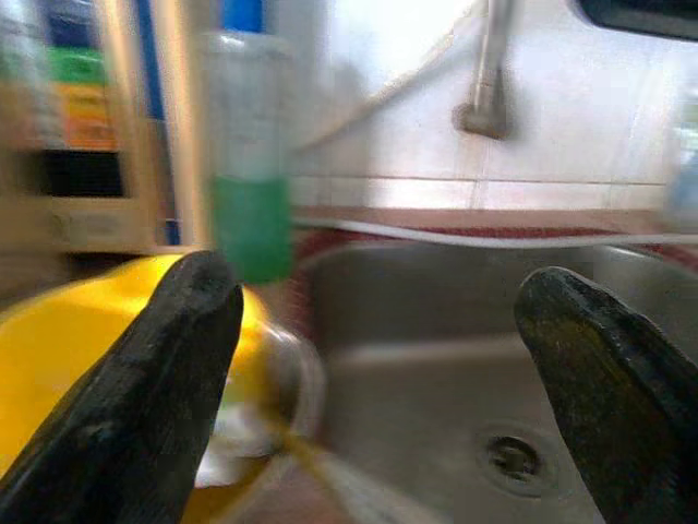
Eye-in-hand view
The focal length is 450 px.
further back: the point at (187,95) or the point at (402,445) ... point at (402,445)
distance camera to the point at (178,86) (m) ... 0.280
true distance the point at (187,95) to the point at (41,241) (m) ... 0.140
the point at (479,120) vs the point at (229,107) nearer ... point at (229,107)
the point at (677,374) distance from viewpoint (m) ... 0.064
